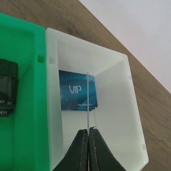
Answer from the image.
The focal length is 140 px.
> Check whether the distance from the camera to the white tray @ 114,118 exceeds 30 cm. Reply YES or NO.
NO
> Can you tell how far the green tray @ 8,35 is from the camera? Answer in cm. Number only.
12.5
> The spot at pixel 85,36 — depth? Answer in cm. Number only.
27.9
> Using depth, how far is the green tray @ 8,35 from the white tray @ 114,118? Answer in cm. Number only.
16.2
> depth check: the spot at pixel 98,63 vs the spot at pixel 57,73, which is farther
spot at pixel 98,63
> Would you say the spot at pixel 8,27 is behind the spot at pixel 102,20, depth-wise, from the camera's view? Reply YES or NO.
NO
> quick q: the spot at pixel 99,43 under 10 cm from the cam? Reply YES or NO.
NO
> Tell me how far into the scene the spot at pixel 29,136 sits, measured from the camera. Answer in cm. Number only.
11.0
